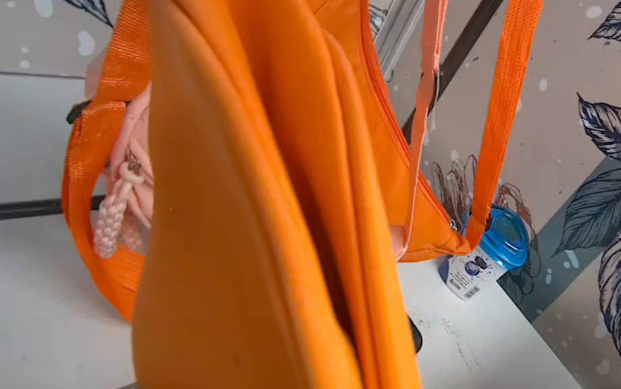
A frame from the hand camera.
> What's the distance from my viewpoint to the point at (505,179)?
678 mm
> Which is closer to where the photo was taken from, the point at (605,134) or the point at (82,188)?
the point at (82,188)
> Range to the point at (48,17)?
593 mm
> How far apart are the point at (48,17) and the point at (30,236) in real space, point to point?
264 mm
> If you measured straight from the point at (505,179) to the point at (82,188) with a ruler, what would you get?
574 mm
> What is the distance between the camera and the point at (603,203)?
553 mm
> What's the z-distance of the point at (30,236) from the camera?
447 mm
